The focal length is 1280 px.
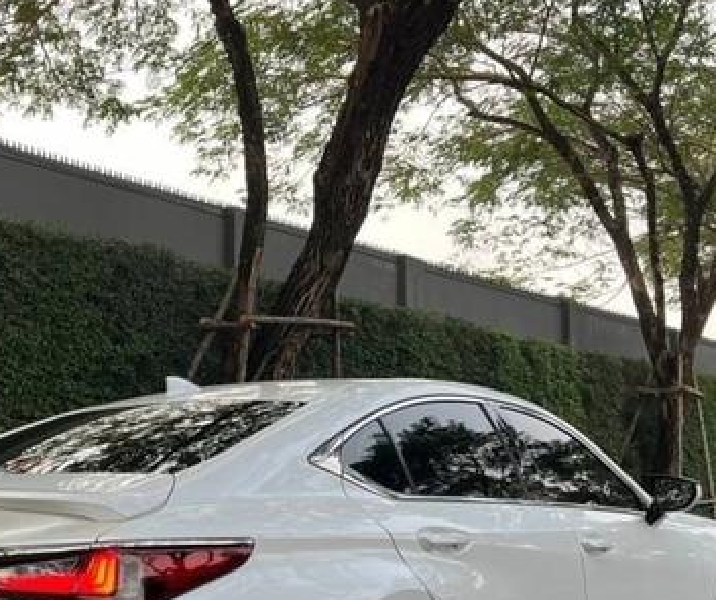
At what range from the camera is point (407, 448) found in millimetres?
4408

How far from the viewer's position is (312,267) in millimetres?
10854

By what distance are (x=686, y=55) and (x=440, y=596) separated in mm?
14052

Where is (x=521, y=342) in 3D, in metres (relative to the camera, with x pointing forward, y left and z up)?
(16.95, -2.10, -0.57)

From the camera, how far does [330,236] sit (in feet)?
35.4

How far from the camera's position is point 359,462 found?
4138 millimetres

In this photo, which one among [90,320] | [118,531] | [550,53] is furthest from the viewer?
[550,53]

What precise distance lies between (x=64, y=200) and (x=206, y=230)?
1.99 meters

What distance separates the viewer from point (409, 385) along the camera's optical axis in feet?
15.1

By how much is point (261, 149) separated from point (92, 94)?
2.54 metres

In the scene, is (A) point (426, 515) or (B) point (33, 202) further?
(B) point (33, 202)

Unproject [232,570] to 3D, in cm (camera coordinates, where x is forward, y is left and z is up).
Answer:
(336, 33, -72)

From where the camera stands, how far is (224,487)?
11.8 ft

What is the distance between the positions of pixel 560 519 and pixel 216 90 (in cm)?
1069

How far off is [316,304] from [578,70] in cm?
688

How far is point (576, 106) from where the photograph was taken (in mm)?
16990

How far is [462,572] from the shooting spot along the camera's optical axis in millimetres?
4177

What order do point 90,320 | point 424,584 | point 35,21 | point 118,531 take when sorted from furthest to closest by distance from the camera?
point 35,21 → point 90,320 → point 424,584 → point 118,531

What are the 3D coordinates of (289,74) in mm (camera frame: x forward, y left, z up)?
(15095, 807, 2613)

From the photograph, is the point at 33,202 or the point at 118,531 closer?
the point at 118,531

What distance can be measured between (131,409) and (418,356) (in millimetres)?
9892

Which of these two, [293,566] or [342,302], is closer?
[293,566]

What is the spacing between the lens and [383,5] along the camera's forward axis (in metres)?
10.8
